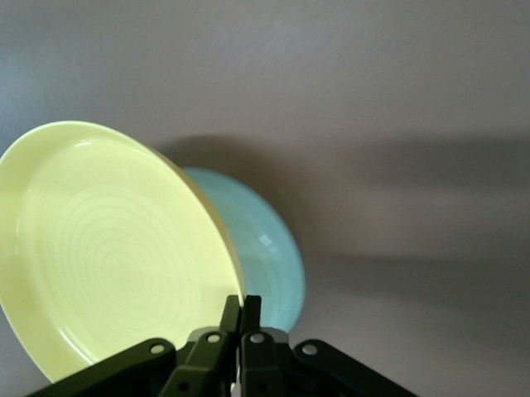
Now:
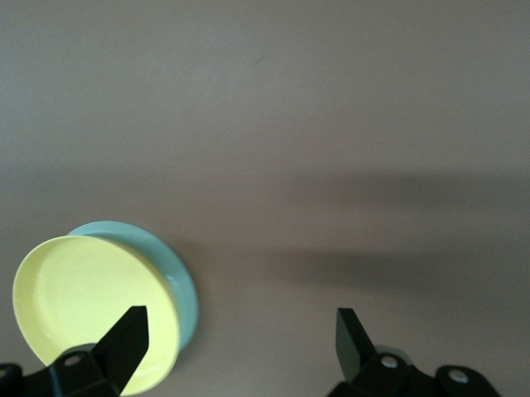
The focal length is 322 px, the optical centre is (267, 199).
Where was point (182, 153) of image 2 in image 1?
[282, 46]
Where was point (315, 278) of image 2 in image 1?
[497, 235]
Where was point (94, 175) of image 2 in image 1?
[159, 97]
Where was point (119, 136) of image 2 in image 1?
[189, 33]
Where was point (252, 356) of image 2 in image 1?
[382, 347]
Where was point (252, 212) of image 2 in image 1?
[393, 133]
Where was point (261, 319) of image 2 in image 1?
[398, 297]
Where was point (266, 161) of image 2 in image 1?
[423, 42]
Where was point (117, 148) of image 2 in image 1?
[186, 52]
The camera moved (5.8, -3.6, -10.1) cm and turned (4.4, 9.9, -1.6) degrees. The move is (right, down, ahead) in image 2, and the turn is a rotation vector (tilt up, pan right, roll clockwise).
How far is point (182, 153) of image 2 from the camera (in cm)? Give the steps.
In image 1: (282, 46)
Lens distortion: small
Corrected for the turn = (282, 46) rotated by (-4.4, -9.9, 1.6) degrees = (230, 74)
Parallax in y = 74 - 153 = -79 px
Pixels from centre = 74 - 199 = -125 px
Depth = (focal length × move down - pixels from centre × move ahead) / parallax = (322 × (-3.6) - (-125) × (-10.1)) / (-79) = (-1159.2 - 1262.5) / (-79) = -2421.7 / (-79) = 30.7 cm
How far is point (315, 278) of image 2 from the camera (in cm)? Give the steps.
In image 1: (497, 235)
Lens distortion: small
Corrected for the turn = (497, 235) rotated by (-4.4, -9.9, 1.6) degrees = (422, 261)
Parallax in x = 422 - 315 = 107 px
Pixels from centre = 422 - 267 = 155 px
Depth = (focal length × move right - pixels from centre × move ahead) / parallax = (322 × 5.8 - 155 × (-10.1)) / 107 = (1867.6 - (-1565.5)) / 107 = 3433.1 / 107 = 32.1 cm
